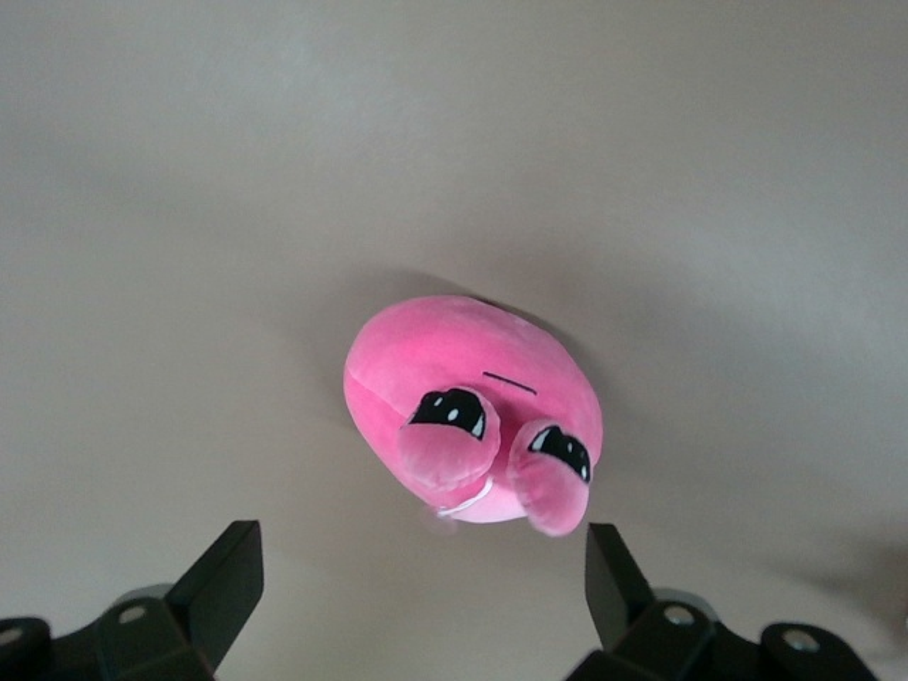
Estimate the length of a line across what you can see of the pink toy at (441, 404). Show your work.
Actual size ≈ 18.0 cm
Endpoints: (346, 389), (602, 431)
Size in pixels = √((602 - 346)² + (431 - 389)²) = 259 px
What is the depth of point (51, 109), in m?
0.417
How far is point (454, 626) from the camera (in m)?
0.546
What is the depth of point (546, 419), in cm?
31.4
